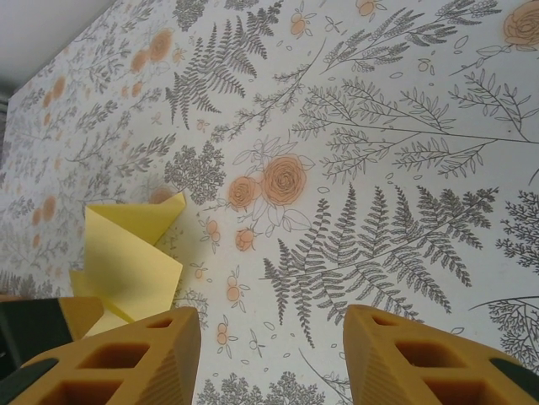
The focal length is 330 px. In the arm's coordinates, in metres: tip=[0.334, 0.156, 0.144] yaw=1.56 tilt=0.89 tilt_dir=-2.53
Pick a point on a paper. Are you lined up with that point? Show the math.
Paper: at (128, 273)
Spot straight below the gripper: (400, 298)
Error right in the picture ≈ -0.218 m
Error up in the picture ≈ 0.018 m
Picture right, in the arm's axes = (cos(yaw), sin(yaw)) = (cos(1.56), sin(1.56)) = (0.011, 1.000)
Picture up, in the arm's axes = (-sin(yaw), cos(yaw)) = (-1.000, 0.011)
Move = error right · picture right + error up · picture up = -0.218 · (0.011, 1.000) + 0.018 · (-1.000, 0.011) = (-0.020, -0.218) m
Goal = tip + move = (0.334, 0.156) + (-0.020, -0.218) = (0.314, -0.062) m
Length of the move = √((-0.020)² + (-0.218)²) = 0.219 m
Lined up (within 0.02 m)? 0.219 ≥ 0.02, so no
